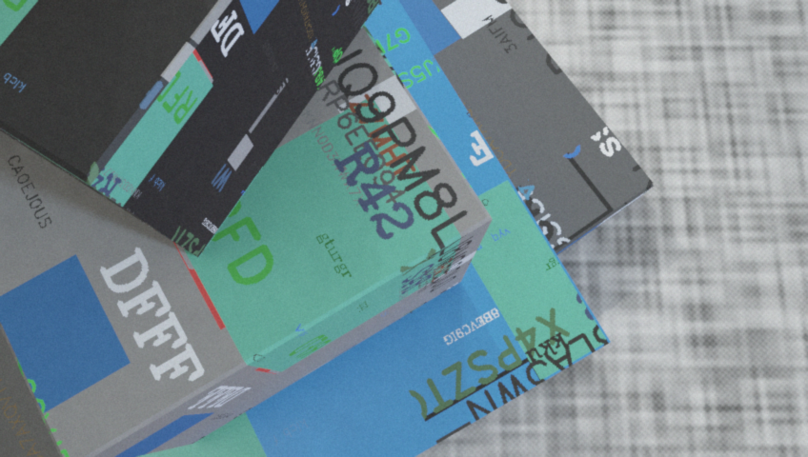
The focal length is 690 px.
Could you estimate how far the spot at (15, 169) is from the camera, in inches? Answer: 5.5 in.
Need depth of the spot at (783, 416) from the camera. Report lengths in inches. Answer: 9.5 in.
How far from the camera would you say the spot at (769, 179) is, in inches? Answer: 10.3 in.
